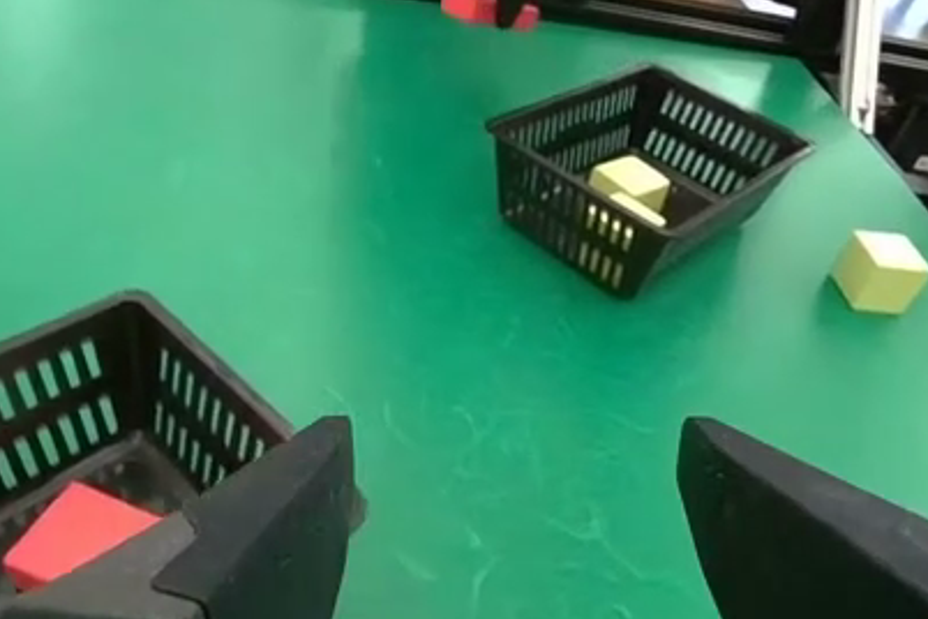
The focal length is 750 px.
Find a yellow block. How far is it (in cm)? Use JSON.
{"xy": [885, 273], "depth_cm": 37.5}
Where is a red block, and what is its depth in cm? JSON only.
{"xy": [88, 520], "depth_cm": 21.9}
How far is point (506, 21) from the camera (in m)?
0.472
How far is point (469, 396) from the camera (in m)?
0.305
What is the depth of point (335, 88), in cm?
47.6
